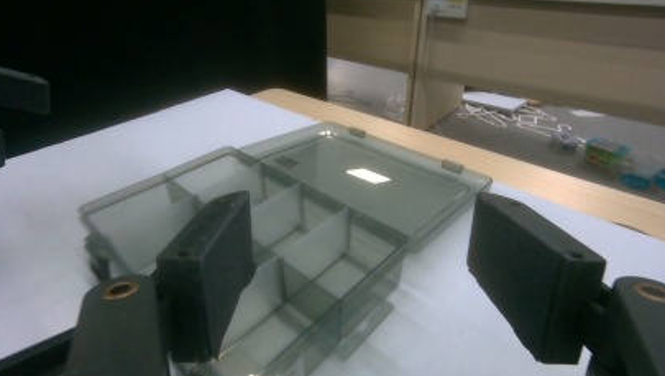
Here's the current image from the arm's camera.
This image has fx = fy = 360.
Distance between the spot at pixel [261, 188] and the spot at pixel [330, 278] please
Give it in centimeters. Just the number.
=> 11
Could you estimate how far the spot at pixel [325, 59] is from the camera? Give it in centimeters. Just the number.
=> 146
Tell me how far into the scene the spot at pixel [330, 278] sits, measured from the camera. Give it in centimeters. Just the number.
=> 24
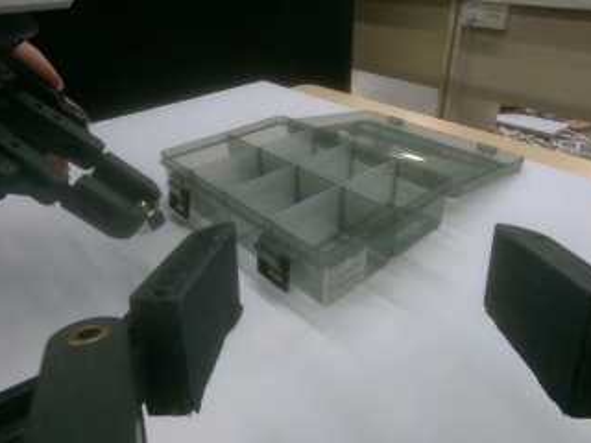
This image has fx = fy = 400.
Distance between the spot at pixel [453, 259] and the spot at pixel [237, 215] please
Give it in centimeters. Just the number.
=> 15
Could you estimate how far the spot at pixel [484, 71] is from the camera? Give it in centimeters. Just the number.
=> 156
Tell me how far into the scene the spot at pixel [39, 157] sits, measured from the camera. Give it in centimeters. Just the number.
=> 21
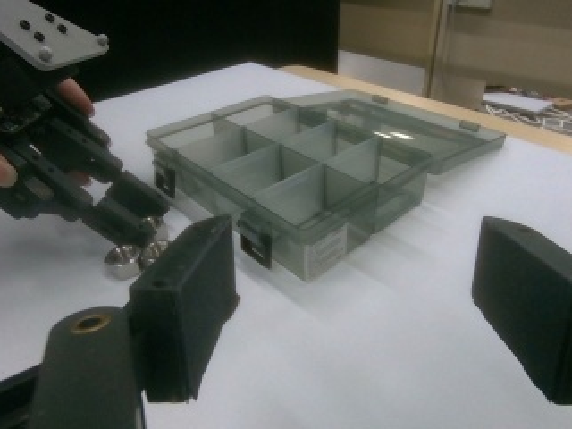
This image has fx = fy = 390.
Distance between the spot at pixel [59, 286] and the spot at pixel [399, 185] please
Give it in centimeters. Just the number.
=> 22
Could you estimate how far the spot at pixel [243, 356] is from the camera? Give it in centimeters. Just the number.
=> 20
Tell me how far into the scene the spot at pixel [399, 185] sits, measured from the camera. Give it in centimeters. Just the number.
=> 25
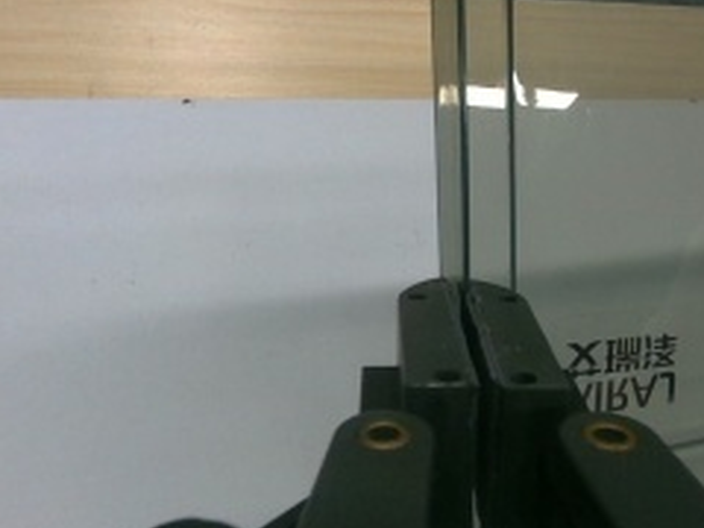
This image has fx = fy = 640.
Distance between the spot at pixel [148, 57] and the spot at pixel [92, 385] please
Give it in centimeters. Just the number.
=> 15
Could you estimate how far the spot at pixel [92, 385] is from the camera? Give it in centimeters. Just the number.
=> 16
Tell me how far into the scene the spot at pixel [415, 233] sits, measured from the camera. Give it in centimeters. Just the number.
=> 20
